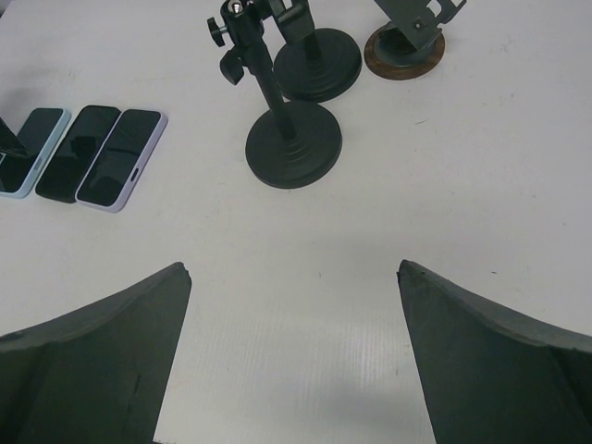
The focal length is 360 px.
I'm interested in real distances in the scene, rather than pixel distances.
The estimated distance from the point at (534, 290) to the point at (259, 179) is 29cm.
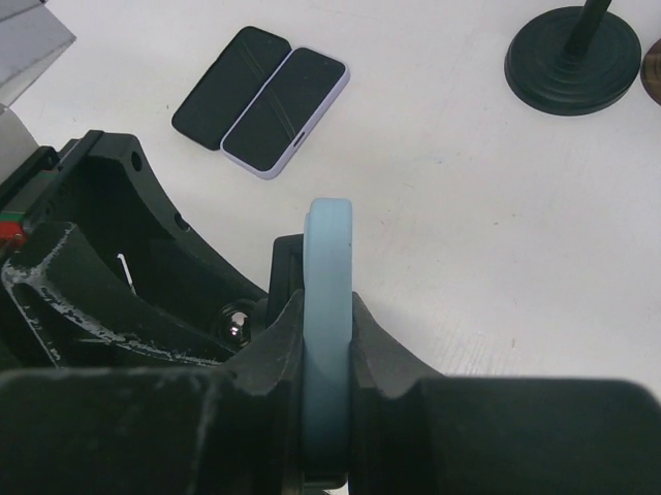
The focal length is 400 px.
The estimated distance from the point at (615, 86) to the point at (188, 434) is 44cm.
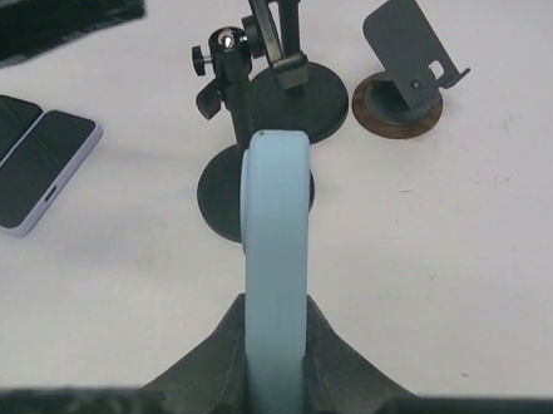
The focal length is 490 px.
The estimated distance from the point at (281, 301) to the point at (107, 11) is 19cm.
